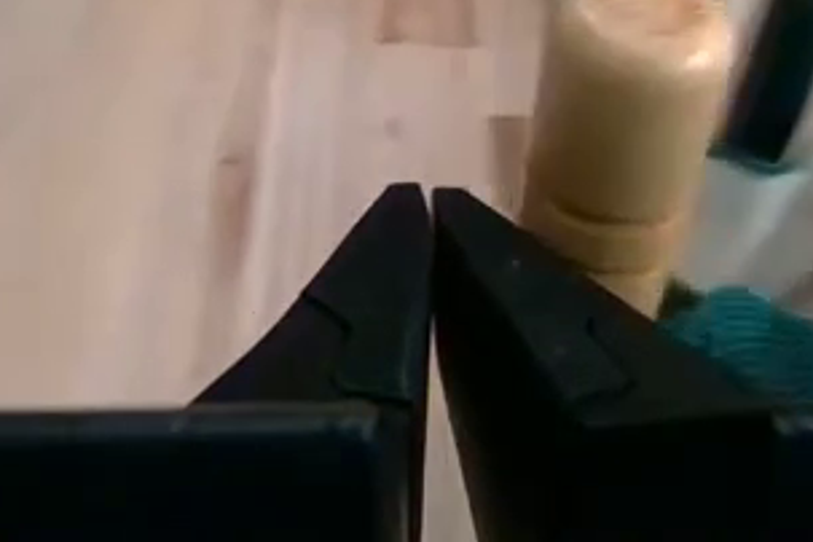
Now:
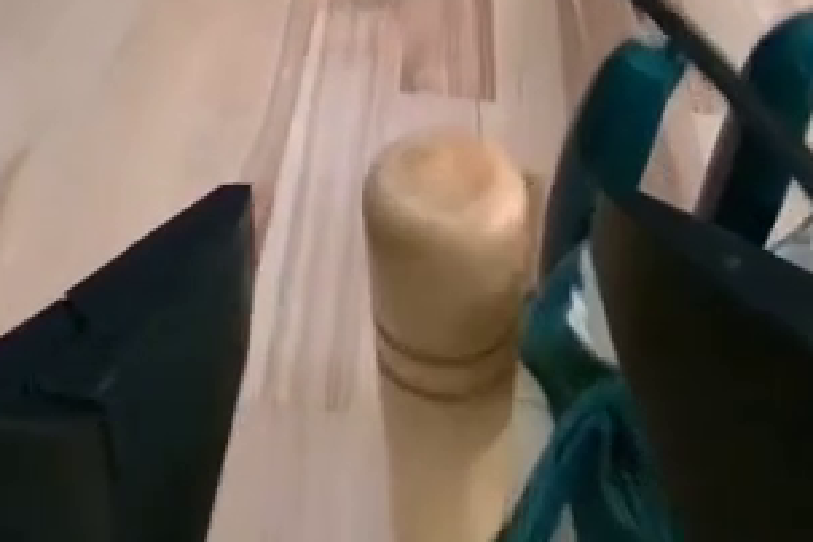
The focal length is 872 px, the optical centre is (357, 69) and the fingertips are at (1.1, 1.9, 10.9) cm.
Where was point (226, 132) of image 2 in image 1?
[204, 96]
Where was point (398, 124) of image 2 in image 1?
[379, 77]
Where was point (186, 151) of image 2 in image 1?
[163, 117]
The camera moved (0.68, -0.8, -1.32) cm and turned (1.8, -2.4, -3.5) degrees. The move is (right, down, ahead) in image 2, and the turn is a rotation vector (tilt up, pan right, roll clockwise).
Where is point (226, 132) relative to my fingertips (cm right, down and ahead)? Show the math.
In image 1: (204, 96)
Lens distortion: small
With the camera's turn undone = (204, 96) rotated by (-1.8, 2.4, 3.5) degrees = (239, 115)
Shift in y = 115 − 132 = -17 px
Pixels from centre = 115 − 69 = 46 px
Depth = (focal length × move down − pixels from centre × move ahead) / shift = (872 × (-0.8) − 46 × (-1.32)) / (-17) = (-697.6 − (-60.72)) / (-17) = -636.88 / (-17) = 37.5 cm
Right of the camera = (x − centre x) × depth / focal length = (226 − 357) × 37.5 / 872 = -5.6 cm
Down from the camera = (y − centre y) × depth / focal length = (132 − 69) × 37.5 / 872 = 2.7 cm
From the fingertips = (right, down, depth) − fingertips = (-5.6, 2.7, 37.5) − (1.1, 1.9, 10.9) = (-6.7, 0.8, 26.6) cm
Would closing now pinch that exact spot? no
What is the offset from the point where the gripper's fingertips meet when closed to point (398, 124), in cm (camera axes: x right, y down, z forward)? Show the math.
In image 1: (379, 77)
Lens distortion: small
With the camera's turn undone = (379, 77) rotated by (-1.8, 2.4, 3.5) degrees = (414, 107)
Shift in y = 107 − 124 = -17 px
Pixels from centre = 107 − 69 = 38 px
Depth = (focal length × move down − pixels from centre × move ahead) / shift = (872 × (-0.8) − 38 × (-1.32)) / (-17) = (-697.6 − (-50.16)) / (-17) = -647.44 / (-17) = 38.1 cm
Right of the camera = (x − centre x) × depth / focal length = (398 − 357) × 38.1 / 872 = 1.8 cm
Down from the camera = (y − centre y) × depth / focal length = (124 − 69) × 38.1 / 872 = 2.4 cm
From the fingertips = (right, down, depth) − fingertips = (1.8, 2.4, 38.1) − (1.1, 1.9, 10.9) = (0.7, 0.5, 27.2) cm
Would closing now pinch that exact spot? no
